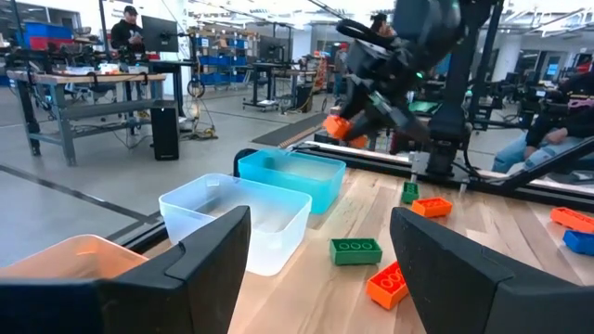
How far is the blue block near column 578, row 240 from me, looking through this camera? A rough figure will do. around 45 cm
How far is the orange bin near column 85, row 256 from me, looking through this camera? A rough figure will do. around 31 cm
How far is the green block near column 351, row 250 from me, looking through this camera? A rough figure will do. around 39 cm
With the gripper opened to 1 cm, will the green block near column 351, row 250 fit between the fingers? no
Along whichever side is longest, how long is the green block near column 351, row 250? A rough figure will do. around 7 cm
